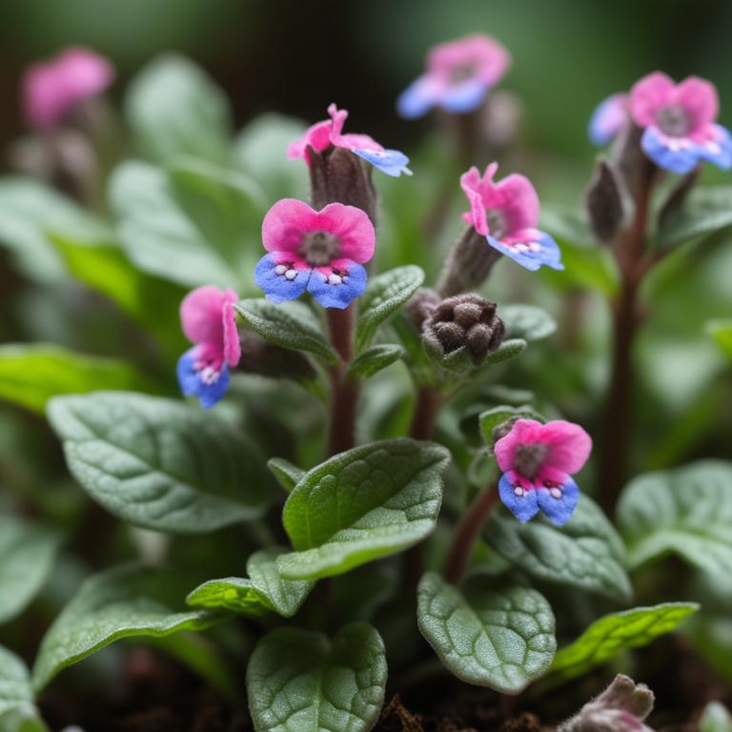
Is the hairy stem at (622, 352) more remote from the camera than the pink and blue flower pair at (348, 142)?
yes
How far back from the lens is the flower bud at (607, 202)? Tell me briefly.
I'd say 225 millimetres.
How much larger is the depth of the spot at pixel (96, 545) than that of the brown flower bud at (464, 326)? Tell me briefly.
68 millimetres behind.
Find the depth of the spot at pixel (39, 375). Tell me briefly.
That's 243 millimetres.
Ranking the spot at pixel (498, 598) and the spot at pixel (239, 393) by distance from the camera, which comes out farther? Tell me briefly.
That would be the spot at pixel (239, 393).
